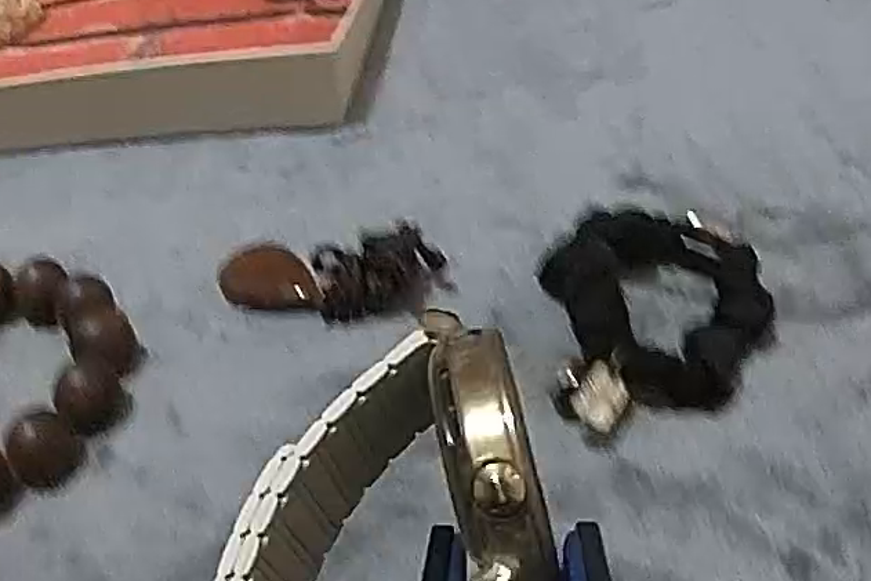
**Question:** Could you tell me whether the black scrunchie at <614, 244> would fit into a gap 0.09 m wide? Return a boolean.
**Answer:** True

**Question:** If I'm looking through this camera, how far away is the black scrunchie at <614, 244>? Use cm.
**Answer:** Depth: 23.4 cm.

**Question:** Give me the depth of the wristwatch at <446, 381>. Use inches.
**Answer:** About 4.8 in from the camera.

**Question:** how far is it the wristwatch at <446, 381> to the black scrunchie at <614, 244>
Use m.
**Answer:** That's roughly 0.122 m.

